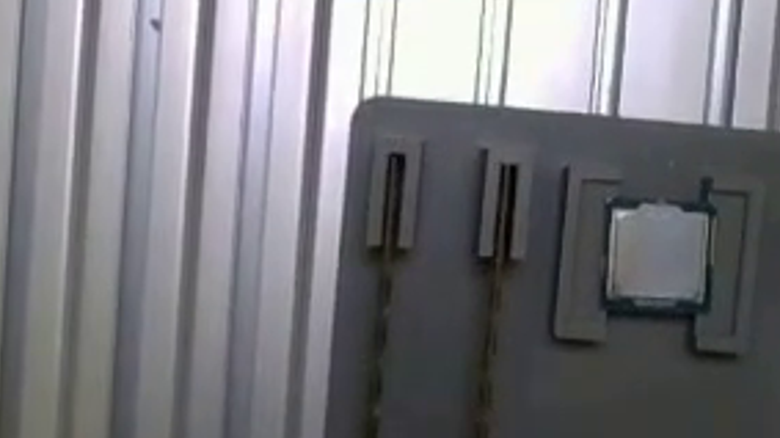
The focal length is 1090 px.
How wide should I open the fingers to get around the square processor chip?
=> ~3.3 cm
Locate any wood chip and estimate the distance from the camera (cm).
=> I can't spot any wood chip.
Give a pixel on any ram, and its distance along the optical axis in cm.
=> x=486, y=367, 36.5 cm
